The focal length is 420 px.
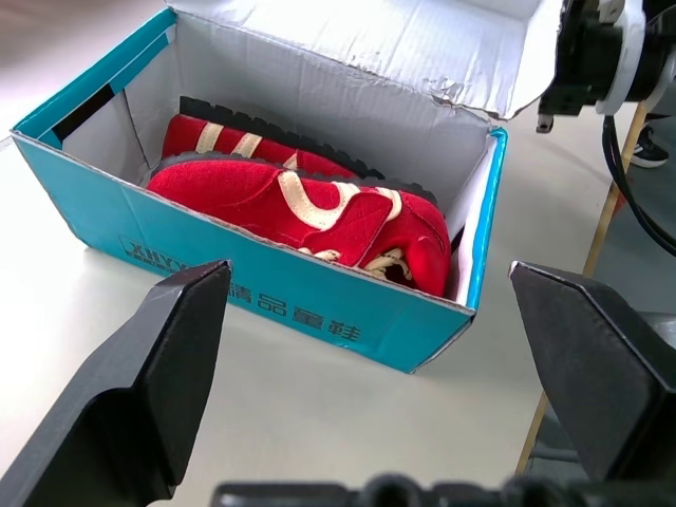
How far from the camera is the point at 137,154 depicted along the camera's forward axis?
0.233m

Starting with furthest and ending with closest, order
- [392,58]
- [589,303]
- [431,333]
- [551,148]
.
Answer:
[551,148], [392,58], [431,333], [589,303]

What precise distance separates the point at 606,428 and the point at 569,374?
0.040ft

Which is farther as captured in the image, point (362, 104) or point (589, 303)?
point (362, 104)

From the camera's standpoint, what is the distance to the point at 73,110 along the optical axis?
176 mm

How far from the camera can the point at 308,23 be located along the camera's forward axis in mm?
230

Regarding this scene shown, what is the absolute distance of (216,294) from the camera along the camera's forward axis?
91 mm

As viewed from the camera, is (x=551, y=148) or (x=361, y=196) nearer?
(x=361, y=196)

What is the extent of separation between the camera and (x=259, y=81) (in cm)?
23.9

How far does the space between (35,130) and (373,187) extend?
14.4cm

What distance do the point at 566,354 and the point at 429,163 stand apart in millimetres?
179

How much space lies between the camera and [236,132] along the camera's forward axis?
0.220 meters

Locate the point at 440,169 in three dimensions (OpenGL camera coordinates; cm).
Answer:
(6.0, 5.0, -24.3)

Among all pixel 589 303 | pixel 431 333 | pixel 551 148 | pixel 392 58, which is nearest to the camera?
pixel 589 303

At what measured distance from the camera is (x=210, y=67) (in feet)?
0.779

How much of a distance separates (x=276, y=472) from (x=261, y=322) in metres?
0.071

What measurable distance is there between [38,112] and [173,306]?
0.143m

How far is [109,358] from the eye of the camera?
62mm

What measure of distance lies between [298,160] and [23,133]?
0.116 meters

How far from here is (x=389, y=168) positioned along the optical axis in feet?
0.832

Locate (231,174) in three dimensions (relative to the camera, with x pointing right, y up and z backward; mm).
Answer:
(-48, 36, -188)

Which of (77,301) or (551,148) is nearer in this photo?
(77,301)

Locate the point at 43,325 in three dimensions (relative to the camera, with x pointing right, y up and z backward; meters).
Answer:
(-0.141, -0.034, -0.198)
